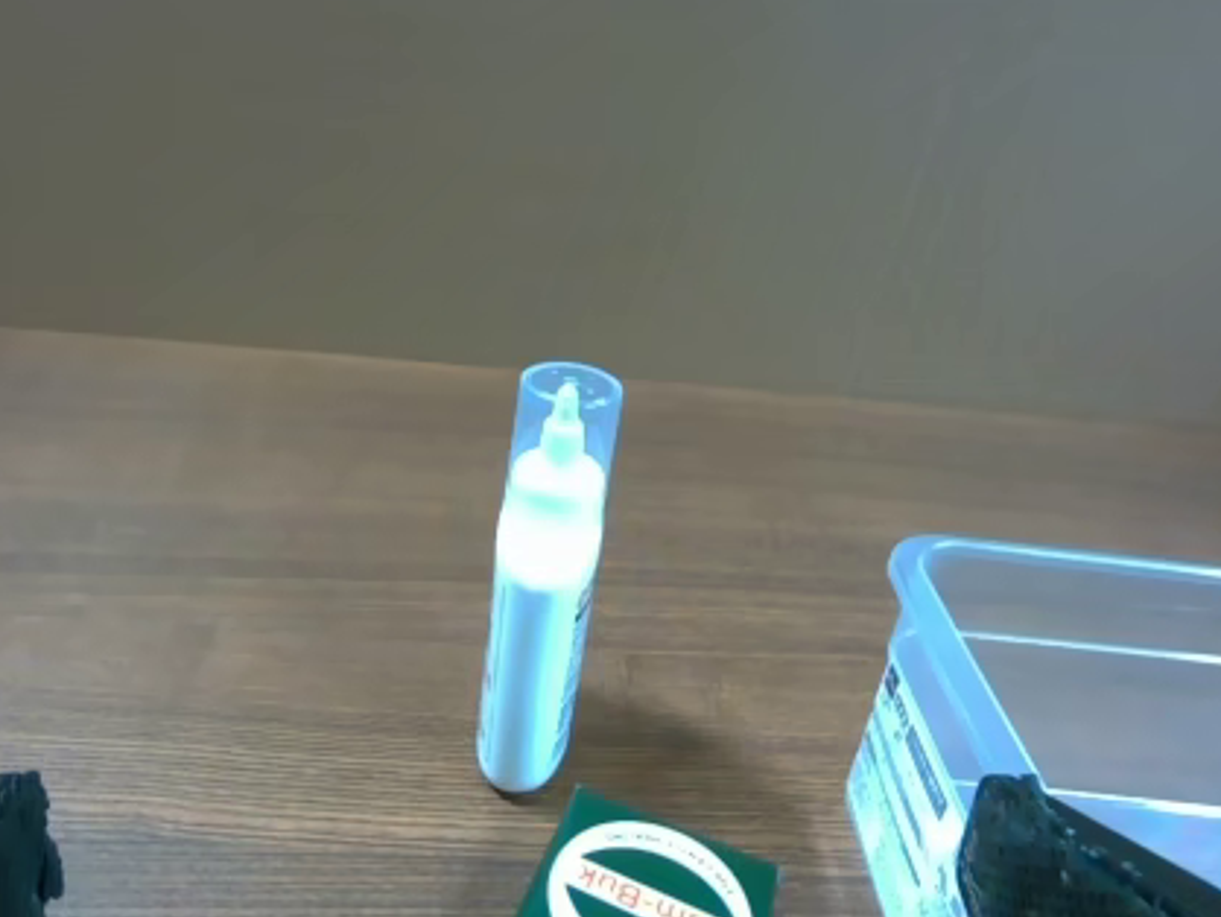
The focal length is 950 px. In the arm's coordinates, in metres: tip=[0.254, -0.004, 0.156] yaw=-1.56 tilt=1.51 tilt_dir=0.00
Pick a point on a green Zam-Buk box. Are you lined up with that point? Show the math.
Green Zam-Buk box: at (641, 909)
Where the gripper would land if lowered vertically: below the picture
Gap right in the picture ≈ 0.051 m
Gap up in the picture ≈ 0.099 m
Picture right, in the arm's axes = (cos(yaw), sin(yaw)) = (cos(-1.56), sin(-1.56)) = (0.011, -1.000)
Picture up, in the arm's axes = (-sin(yaw), cos(yaw)) = (1.000, 0.011)
Move = gap right × picture right + gap up × picture up = 0.051 × (0.011, -1.000) + 0.099 × (1.000, 0.011) = (0.100, -0.050) m
Goal = tip + move = (0.254, -0.004) + (0.100, -0.050) = (0.354, -0.054) m
Distance to move = √(0.100² + (-0.050)²) = 0.112 m
Lined up (within 0.02 m)? 0.112 ≥ 0.02, so no
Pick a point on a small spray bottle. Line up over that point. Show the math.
Small spray bottle: at (547, 579)
Where the gripper would land if lowered vertically: below the picture
Gap right in the picture ≈ 0.019 m
Gap up in the picture ≈ 0.155 m
Picture right, in the arm's axes = (cos(yaw), sin(yaw)) = (cos(-1.56), sin(-1.56)) = (0.011, -1.000)
Picture up, in the arm's axes = (-sin(yaw), cos(yaw)) = (1.000, 0.011)
Move = gap right × picture right + gap up × picture up = 0.019 × (0.011, -1.000) + 0.155 × (1.000, 0.011) = (0.155, -0.017) m
Goal = tip + move = (0.254, -0.004) + (0.155, -0.017) = (0.409, -0.021) m
Distance to move = √(0.155² + (-0.017)²) = 0.156 m
Lined up to begin with (within 0.02 m)? 0.156 ≥ 0.02, so no
